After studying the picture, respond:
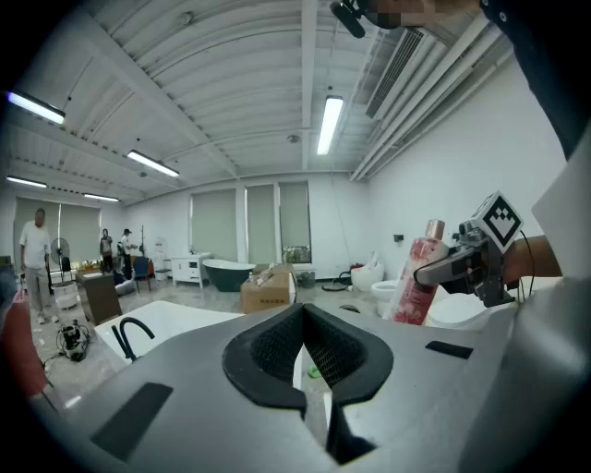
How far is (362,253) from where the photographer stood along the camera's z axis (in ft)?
10.712

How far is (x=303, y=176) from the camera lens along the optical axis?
334.9cm

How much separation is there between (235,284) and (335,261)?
235.1 centimetres

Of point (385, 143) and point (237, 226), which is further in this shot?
point (237, 226)

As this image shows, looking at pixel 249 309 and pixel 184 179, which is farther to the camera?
pixel 184 179

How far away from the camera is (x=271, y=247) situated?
346.6 cm

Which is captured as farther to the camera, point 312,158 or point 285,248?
point 285,248

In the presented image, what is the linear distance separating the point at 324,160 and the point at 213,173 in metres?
2.780

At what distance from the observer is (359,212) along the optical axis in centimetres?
328.3

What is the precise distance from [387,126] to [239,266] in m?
3.738

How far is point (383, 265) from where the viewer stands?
2.517 m

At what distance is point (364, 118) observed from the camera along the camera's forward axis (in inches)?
65.68

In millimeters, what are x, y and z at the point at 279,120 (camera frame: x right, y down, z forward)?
(-297, -1776, 1765)

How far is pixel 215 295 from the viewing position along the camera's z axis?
8.355 ft

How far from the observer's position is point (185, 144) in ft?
5.966

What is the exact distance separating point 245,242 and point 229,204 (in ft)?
3.707

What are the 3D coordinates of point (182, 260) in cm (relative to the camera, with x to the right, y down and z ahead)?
(-288.2, 60.7, 285.1)
